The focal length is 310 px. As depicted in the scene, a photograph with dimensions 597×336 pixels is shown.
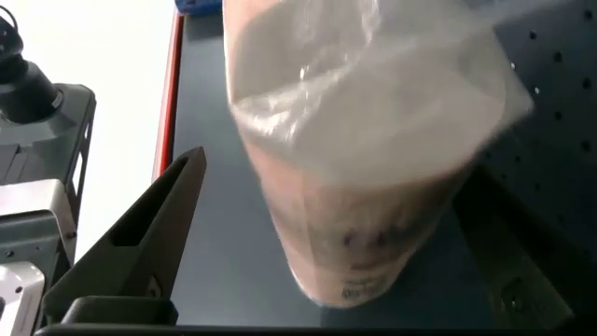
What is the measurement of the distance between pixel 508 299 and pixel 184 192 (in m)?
0.100

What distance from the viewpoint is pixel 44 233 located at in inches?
16.19

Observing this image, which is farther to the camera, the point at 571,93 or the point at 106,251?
the point at 571,93

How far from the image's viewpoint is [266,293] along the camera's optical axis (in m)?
0.231

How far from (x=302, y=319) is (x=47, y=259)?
0.374 metres

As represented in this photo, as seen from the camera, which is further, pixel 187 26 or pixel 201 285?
pixel 187 26

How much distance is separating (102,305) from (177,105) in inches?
12.69

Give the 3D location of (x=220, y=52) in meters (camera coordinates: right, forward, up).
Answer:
(-0.103, 0.397, 0.147)

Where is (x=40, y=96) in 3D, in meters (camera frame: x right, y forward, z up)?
(-0.401, 0.471, 0.107)

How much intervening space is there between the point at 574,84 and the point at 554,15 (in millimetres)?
45

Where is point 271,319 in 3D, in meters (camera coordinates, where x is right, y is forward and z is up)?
(-0.020, 0.220, -0.110)

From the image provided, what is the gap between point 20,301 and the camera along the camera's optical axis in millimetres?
354

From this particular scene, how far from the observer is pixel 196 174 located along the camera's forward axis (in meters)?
0.115

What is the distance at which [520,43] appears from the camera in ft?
0.715

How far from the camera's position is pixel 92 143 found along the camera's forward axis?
0.557 metres

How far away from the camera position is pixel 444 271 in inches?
8.82

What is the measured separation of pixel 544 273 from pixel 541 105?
7.28 inches

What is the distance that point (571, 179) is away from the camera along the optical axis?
19.5 centimetres

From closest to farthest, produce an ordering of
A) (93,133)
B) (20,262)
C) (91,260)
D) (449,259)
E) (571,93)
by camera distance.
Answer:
(91,260) → (571,93) → (449,259) → (20,262) → (93,133)

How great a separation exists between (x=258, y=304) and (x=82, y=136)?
449 millimetres

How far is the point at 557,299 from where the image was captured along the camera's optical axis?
66 mm

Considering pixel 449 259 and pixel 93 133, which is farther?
pixel 93 133

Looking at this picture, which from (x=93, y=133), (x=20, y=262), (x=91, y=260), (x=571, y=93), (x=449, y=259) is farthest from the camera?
(x=93, y=133)
